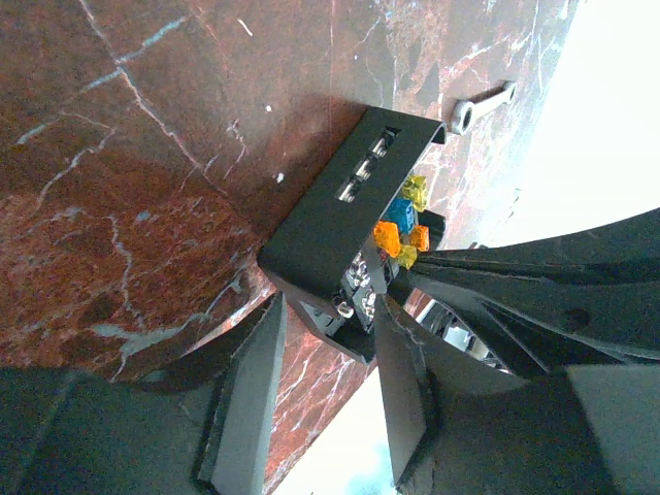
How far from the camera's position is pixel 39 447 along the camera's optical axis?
2.9cm

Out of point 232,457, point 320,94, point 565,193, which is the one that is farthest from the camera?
point 565,193

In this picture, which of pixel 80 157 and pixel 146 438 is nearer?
pixel 146 438

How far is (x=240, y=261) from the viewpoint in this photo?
0.138 m

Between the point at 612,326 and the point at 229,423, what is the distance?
10.4 centimetres

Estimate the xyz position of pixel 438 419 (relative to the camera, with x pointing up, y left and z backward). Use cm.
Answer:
(-3.0, -1.9, -7.1)

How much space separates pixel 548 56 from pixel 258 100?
0.461m

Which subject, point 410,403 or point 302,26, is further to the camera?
point 302,26

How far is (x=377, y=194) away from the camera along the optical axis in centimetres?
14.3

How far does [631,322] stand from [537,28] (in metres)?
0.358

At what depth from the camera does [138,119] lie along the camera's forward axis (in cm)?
8.9

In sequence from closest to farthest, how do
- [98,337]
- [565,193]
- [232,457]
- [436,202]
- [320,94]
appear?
[232,457] → [98,337] → [320,94] → [436,202] → [565,193]

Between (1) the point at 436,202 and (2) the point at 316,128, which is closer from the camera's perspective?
(2) the point at 316,128

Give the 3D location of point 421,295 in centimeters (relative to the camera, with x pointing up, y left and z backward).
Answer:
(-4.3, -8.3, -37.1)

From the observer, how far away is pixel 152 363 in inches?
4.74

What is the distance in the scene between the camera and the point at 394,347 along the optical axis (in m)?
0.106

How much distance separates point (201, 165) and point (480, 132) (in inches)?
11.15

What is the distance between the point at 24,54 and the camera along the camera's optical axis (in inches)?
2.69

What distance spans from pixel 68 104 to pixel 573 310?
14.1 centimetres

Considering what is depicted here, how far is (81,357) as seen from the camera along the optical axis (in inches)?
3.92

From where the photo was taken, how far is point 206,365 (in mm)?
77

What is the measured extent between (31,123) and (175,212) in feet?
0.129

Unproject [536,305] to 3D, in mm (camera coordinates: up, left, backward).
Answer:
(-19, -68, -132)
